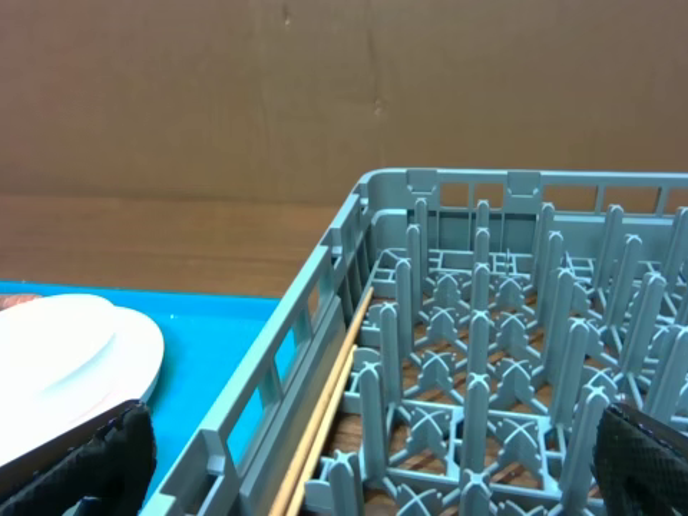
Going by the picture, should the dish rack at (512,334) be shifted right or left to make it less off-centre?
Answer: left
Turning the camera which way, left or right, would succeed in moving the dish rack at (512,334) toward the centre of the frame?
Answer: right
